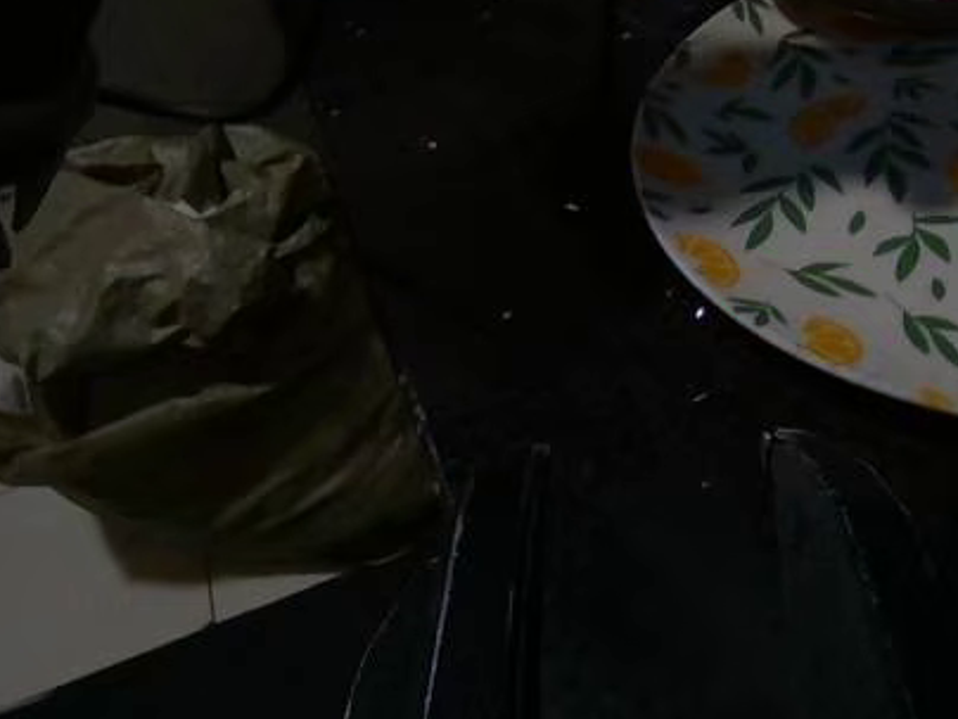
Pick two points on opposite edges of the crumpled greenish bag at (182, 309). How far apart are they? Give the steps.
True span ~ 46.2 cm
Edges: (168, 136), (206, 578)
Span in pixels = sqrt((206 - 168)**2 + (578 - 136)**2) = 444 px
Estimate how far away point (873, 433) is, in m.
0.186
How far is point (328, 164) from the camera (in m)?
0.279
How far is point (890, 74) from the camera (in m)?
0.261
